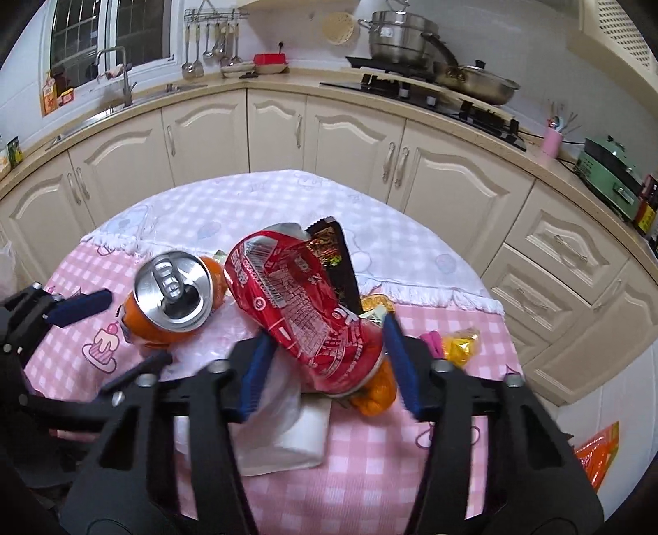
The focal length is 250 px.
Depth estimate for the point at <277, 157>, please. Report lengths in centimeters. Round it. Just the number. 109
Tell me the distance from the viewpoint to the point at <419, 245>. Report lengths in centimeters. Round it. Just the number. 29
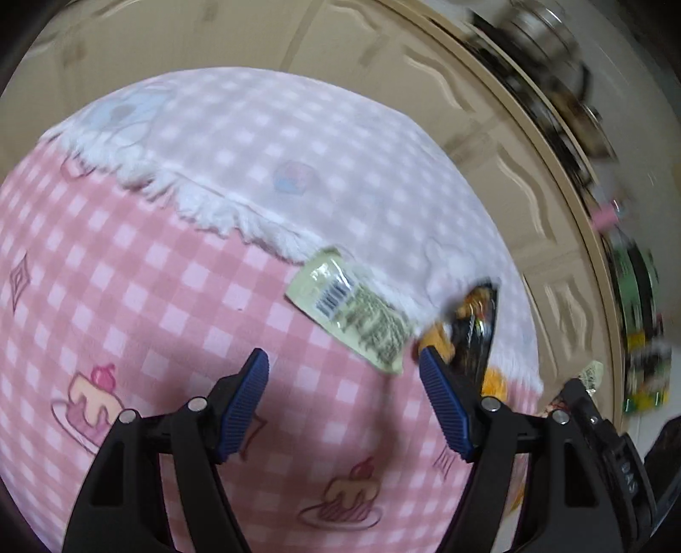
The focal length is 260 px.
Depth estimate for the point at <402, 166>, please. Report lengths in centimeters. Round it. Just the number. 21
Tell me the distance from the viewpoint to the point at <364, 123>. Report lengths in centimeters. Round it. Just the number. 20
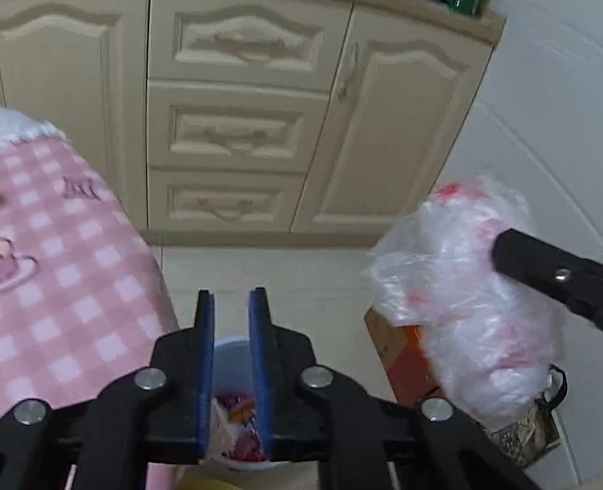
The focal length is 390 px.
Depth estimate for the point at <416, 142>, please. Report lengths in centimeters. Round it. Just the number. 100
Tell me the distance from the viewpoint to the point at <62, 471>. Report lengths in centimeters. Round it. Just the number. 6
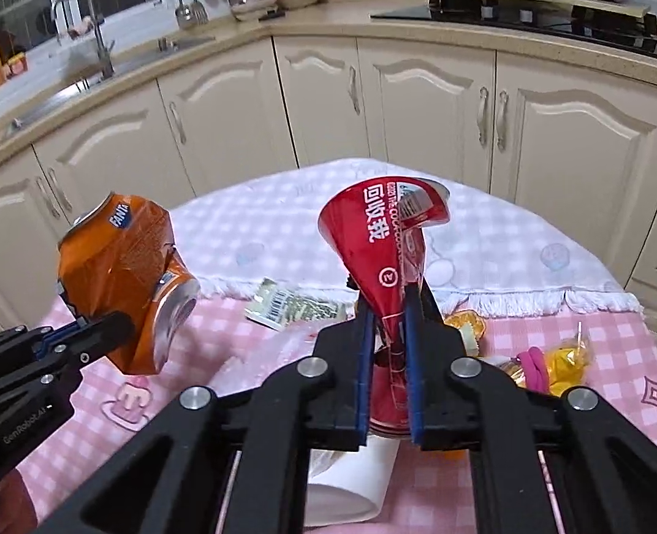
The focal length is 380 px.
Depth estimate for the point at <206, 13>, please. Report lengths in centimeters. Round it. Just the number. 137
Tell me the distance from the viewpoint to the point at <535, 322>. Report lengths in centimeters. Round it. Just the number. 24
